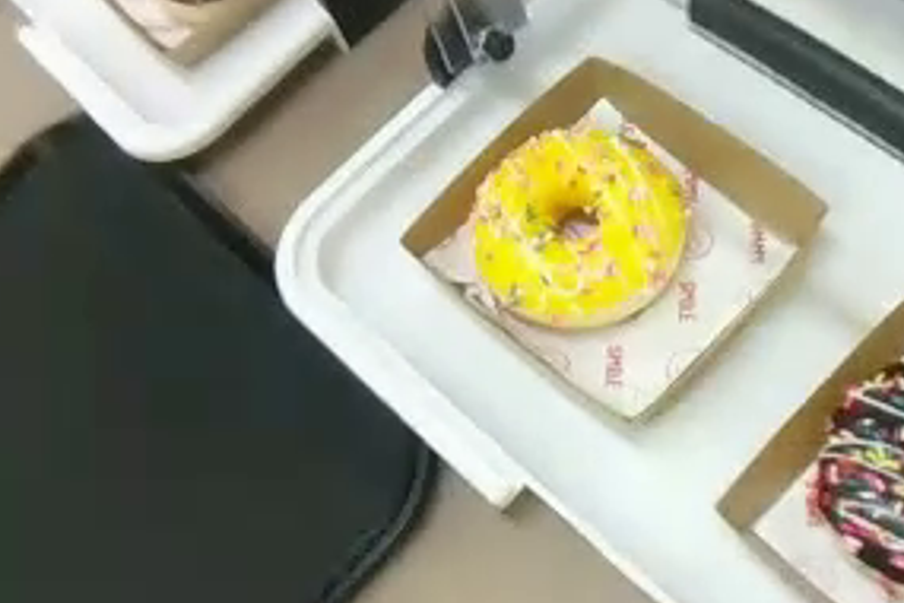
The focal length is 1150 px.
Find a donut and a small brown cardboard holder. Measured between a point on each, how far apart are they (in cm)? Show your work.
Donut: pixel (578, 211), depth ~ 49.9 cm
Small brown cardboard holder: pixel (712, 150), depth ~ 50.0 cm
Difference across the image ~ 6.4 cm
Depth difference = 50.0 - 49.9 = 0.1 cm
Distance = sqrt(difference across the image**2 + depth difference**2) = sqrt(6.4**2 + 0.1**2) = 6.4 cm
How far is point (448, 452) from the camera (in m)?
0.46
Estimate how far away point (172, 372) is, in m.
0.53
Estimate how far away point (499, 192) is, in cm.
49.4
